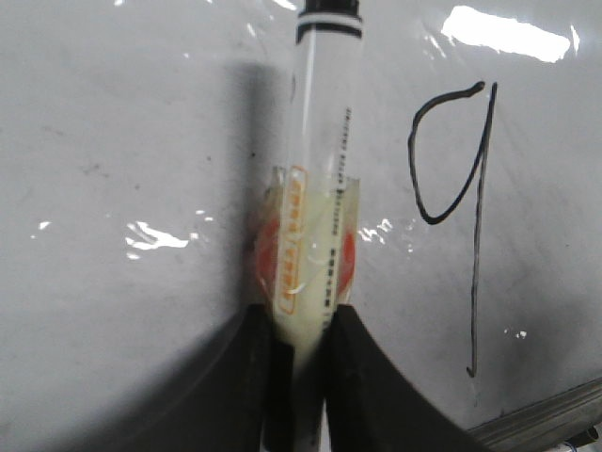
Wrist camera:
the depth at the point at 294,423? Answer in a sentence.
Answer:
The camera sees the point at 294,423 at a depth of 10.6 cm.
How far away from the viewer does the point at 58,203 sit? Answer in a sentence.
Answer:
From the viewpoint of this photo, the point at 58,203 is 10.4 cm away.
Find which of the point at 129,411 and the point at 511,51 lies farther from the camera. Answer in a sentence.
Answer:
Of the point at 129,411 and the point at 511,51, the camera is farther from the point at 511,51.
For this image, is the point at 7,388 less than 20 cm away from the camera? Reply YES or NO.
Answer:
YES.
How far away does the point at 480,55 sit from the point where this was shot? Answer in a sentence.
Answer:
Seen from the camera, the point at 480,55 lies at a depth of 17.5 cm.
